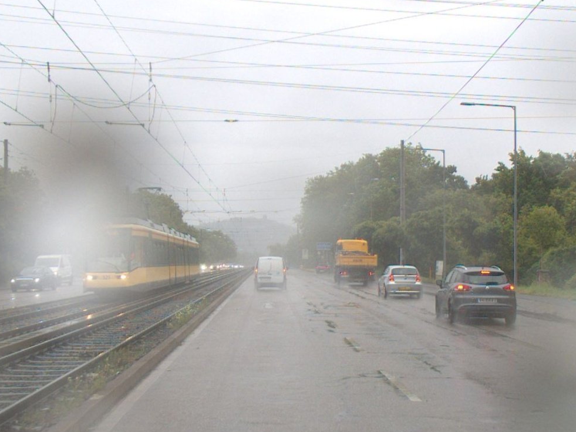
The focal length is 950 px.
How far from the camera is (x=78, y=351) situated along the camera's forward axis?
1790cm

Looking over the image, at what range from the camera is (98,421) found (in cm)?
892

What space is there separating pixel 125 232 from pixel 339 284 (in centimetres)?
2454

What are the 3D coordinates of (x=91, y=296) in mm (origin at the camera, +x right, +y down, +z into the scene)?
(-8847, 3458, 42584)

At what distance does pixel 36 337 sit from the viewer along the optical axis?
19180 millimetres

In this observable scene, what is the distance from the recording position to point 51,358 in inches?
645

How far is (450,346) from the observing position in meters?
17.5

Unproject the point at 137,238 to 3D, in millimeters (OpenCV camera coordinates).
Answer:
(-6468, 928, 40632)

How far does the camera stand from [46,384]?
13.0 m

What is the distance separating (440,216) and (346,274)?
337 inches

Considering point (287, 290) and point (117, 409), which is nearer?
point (117, 409)

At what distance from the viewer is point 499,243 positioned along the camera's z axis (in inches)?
2128

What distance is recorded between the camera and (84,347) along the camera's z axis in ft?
60.6

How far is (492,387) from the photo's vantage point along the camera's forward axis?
38.5 ft

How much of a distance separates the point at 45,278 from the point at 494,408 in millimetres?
51051

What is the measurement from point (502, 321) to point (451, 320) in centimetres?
124

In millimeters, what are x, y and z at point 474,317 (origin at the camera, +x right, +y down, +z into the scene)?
(4236, 2192, 21448)

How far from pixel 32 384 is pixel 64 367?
2.72m

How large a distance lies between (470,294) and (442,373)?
10.8 m
